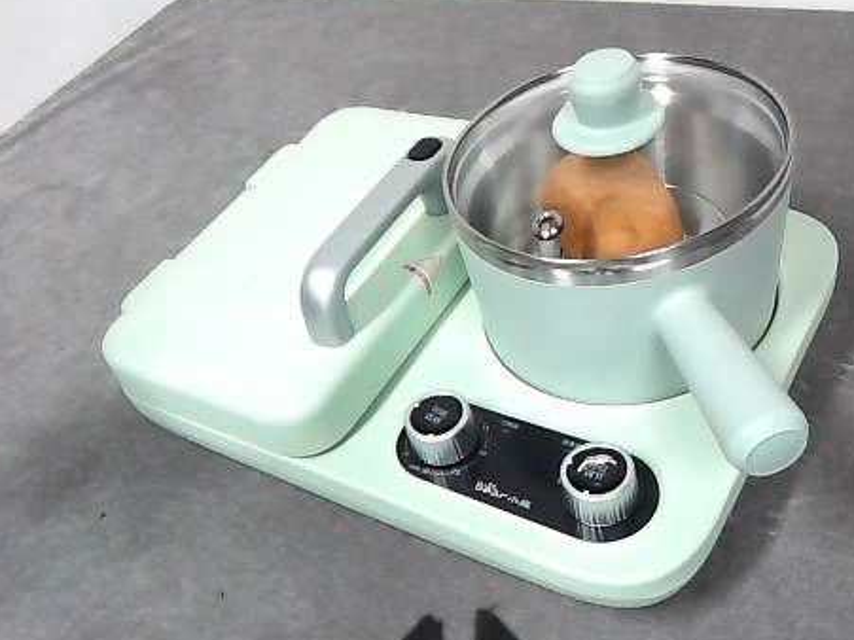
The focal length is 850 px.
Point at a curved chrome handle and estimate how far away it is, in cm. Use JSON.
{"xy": [364, 241], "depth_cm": 42.6}
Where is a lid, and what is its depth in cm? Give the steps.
Pixel: (620, 146)
Endpoints: (567, 90), (661, 124)
Size in pixels = √((661 - 567)² + (124 - 90)²) = 100 px
True size ≈ 4.5 cm
Distance from the camera = focal length · true size / size in pixels = 850 · 4.5 / 100 = 38.2 cm
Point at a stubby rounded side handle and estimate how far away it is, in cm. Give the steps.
Pixel: (735, 394)
Endpoints: (695, 399), (761, 362)
Size in pixels = √((761 - 695)² + (399 - 362)²) = 76 px
True size ≈ 2.8 cm
Distance from the camera = focal length · true size / size in pixels = 850 · 2.8 / 76 = 31.3 cm
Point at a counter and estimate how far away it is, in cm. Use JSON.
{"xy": [59, 553], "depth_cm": 51.0}
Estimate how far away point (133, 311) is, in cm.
49.8
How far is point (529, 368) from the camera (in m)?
0.426
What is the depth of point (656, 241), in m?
0.377
